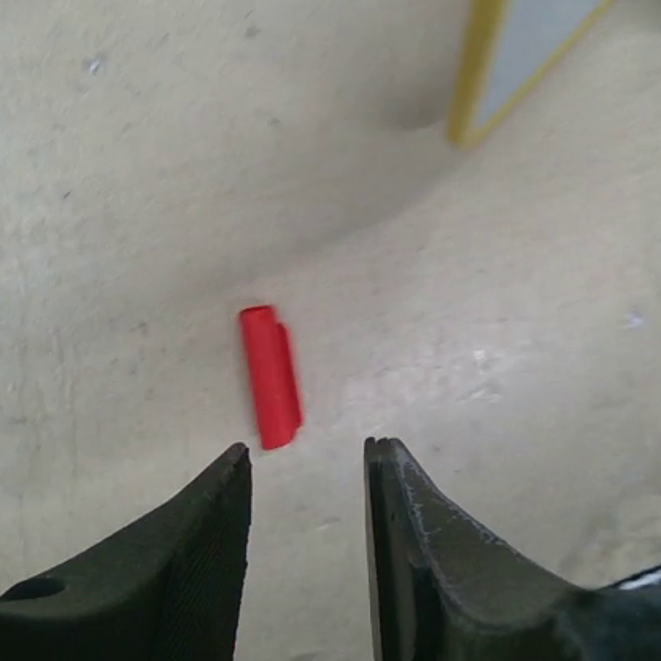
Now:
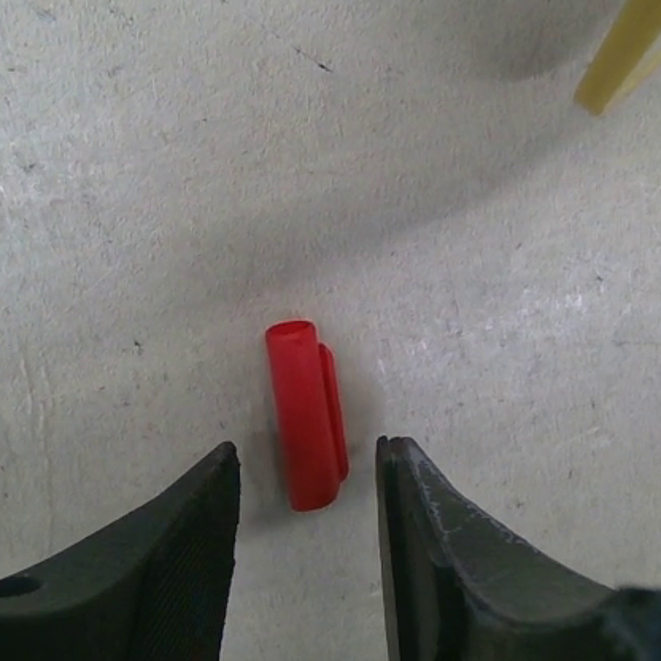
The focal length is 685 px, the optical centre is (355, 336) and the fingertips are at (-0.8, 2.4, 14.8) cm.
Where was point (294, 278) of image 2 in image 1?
[258, 274]
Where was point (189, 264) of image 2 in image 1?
[181, 264]
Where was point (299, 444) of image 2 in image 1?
[265, 401]
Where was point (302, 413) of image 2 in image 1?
[268, 378]
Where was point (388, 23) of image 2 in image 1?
[319, 92]
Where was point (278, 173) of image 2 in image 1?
[245, 198]
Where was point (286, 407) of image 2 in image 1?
[256, 373]
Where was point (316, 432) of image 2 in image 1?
[279, 392]
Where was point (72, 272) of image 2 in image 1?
[95, 271]
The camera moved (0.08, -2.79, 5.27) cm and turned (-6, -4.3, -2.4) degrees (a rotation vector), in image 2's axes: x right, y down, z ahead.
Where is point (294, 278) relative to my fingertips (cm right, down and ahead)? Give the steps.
Same point in image 1: (258, 274)
Lens distortion: small
Without the rotation = (258, 274) rotated by (6, 4.3, 2.4) degrees = (313, 198)
Parallax in y = 198 - 278 = -80 px
Pixels from centre = 198 - 336 = -138 px
Depth = (focal length × move down - pixels from centre × move ahead) / parallax = (685 × (-2.79) - (-138) × 5.27) / (-80) = (-1911.15 - (-727.26)) / (-80) = -1183.89 / (-80) = 14.8 cm
Right of the camera = (x - centre x) × depth / focal length = (294 - 355) × 14.8 / 685 = -1.3 cm
Down from the camera = (y - centre y) × depth / focal length = (278 - 336) × 14.8 / 685 = -1.3 cm
Offset = (right, down, depth) - fingertips = (-1.3, -1.3, 14.8) - (-0.8, 2.4, 14.8) = (-0.5, -3.7, 0.0) cm
Is that point where the fingertips would close? no
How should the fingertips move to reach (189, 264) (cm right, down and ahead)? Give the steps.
Same point in image 1: (181, 264)
Lens distortion: small
Without the rotation = (181, 264) rotated by (6, 4.3, 2.4) degrees = (237, 186)
Parallax in y = 186 - 264 = -78 px
Pixels from centre = 186 - 336 = -150 px
Depth = (focal length × move down - pixels from centre × move ahead) / parallax = (685 × (-2.79) - (-150) × 5.27) / (-78) = (-1911.15 - (-790.5)) / (-78) = -1120.65 / (-78) = 14.4 cm
Right of the camera = (x - centre x) × depth / focal length = (189 - 355) × 14.4 / 685 = -3.5 cm
Down from the camera = (y - centre y) × depth / focal length = (264 - 336) × 14.4 / 685 = -1.5 cm
Offset = (right, down, depth) - fingertips = (-3.5, -1.5, 14.4) - (-0.8, 2.4, 14.8) = (-2.7, -3.9, -0.4) cm
Is that point where the fingertips would close? no
